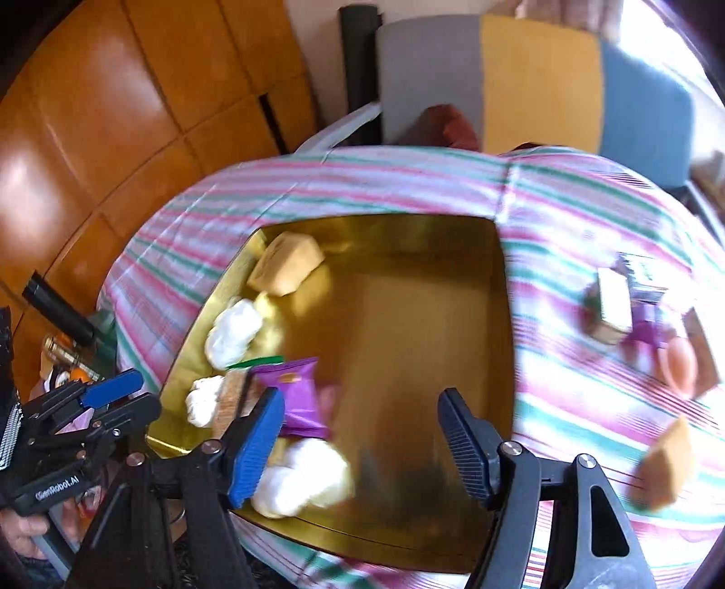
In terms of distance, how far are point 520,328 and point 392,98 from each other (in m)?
0.937

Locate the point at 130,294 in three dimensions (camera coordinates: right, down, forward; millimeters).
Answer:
(-460, -45, 417)

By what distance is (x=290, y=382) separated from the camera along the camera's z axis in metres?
0.187

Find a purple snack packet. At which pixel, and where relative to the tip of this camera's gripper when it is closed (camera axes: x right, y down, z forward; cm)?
(297, 394), offset (-4.5, 1.8, 5.6)

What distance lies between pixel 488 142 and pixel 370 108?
0.417 m

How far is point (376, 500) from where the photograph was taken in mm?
165

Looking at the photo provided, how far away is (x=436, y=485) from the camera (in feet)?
0.532

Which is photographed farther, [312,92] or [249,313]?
[312,92]

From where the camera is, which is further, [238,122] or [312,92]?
[312,92]

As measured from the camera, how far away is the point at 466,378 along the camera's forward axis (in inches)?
7.91

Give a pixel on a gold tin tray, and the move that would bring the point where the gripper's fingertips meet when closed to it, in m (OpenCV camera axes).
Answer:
(407, 317), offset (0.041, -0.035, 0.116)

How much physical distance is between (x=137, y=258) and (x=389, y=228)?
0.620 metres

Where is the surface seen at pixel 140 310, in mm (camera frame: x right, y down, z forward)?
(-382, -11, 373)

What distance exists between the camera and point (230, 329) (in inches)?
9.52

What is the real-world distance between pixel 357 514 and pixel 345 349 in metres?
0.138

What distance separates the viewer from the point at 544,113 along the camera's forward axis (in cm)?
51.4

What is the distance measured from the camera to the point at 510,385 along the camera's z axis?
0.527ft

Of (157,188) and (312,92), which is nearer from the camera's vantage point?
(157,188)

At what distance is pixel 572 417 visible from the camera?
0.526 feet
